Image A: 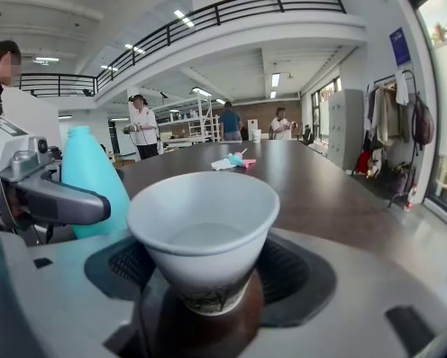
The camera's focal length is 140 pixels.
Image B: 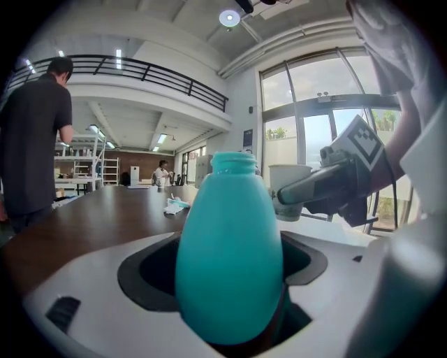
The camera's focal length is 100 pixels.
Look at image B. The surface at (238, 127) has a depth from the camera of 111.1 inches.
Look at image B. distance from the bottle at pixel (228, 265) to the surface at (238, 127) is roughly 126.2 inches
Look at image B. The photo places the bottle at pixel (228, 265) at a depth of 2.2 inches.
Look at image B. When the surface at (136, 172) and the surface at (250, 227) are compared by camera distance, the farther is the surface at (136, 172).
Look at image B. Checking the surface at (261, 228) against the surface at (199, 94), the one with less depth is the surface at (261, 228).
